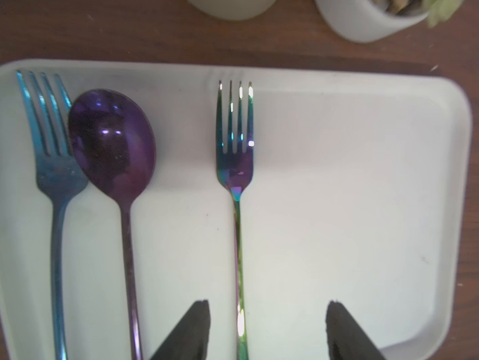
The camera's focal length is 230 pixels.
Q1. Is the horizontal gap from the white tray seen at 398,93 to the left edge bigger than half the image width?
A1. Yes

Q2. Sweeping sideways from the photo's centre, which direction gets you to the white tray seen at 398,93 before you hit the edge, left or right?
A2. Right

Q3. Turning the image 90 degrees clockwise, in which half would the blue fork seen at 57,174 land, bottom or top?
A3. Top

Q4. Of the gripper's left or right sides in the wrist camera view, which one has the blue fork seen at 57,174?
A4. Left

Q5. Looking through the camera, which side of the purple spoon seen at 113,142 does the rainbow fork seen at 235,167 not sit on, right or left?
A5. Left

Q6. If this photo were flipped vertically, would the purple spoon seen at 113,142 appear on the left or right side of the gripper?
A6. Left

